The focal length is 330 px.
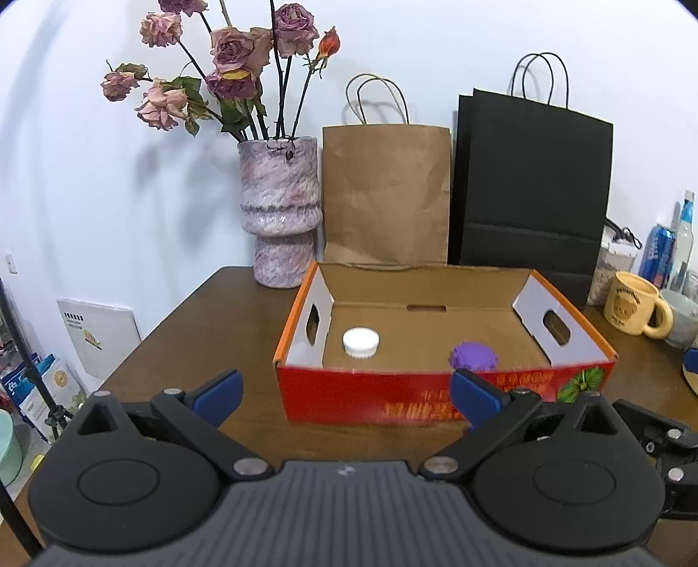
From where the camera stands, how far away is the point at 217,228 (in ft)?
2.082

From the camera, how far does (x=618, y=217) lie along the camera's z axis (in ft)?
1.645

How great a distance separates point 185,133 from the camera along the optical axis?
551 millimetres

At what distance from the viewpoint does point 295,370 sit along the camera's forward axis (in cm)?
25.0

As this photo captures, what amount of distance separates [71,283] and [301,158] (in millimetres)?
897

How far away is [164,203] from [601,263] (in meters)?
0.888

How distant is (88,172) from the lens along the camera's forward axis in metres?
0.603

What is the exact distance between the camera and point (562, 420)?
0.069 metres

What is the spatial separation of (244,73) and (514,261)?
46.6 centimetres

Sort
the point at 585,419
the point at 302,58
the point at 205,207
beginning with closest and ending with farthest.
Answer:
the point at 585,419, the point at 302,58, the point at 205,207

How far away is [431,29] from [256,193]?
0.417 metres

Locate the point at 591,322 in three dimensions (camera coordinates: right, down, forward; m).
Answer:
(0.415, 0.052, 0.438)

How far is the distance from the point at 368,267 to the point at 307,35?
1.063 ft

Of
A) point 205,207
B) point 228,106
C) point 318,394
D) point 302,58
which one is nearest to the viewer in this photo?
point 318,394

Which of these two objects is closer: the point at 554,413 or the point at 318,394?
the point at 554,413

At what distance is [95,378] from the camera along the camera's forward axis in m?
0.959

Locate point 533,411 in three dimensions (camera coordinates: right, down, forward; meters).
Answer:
(0.054, 0.035, 0.079)

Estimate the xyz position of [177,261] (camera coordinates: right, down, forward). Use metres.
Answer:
(-0.394, -0.071, 0.681)

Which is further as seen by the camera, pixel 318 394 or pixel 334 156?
pixel 334 156

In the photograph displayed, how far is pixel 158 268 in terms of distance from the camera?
69.9 cm

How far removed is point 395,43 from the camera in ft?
1.430

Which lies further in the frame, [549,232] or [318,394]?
[549,232]

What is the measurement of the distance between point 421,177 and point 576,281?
0.320m
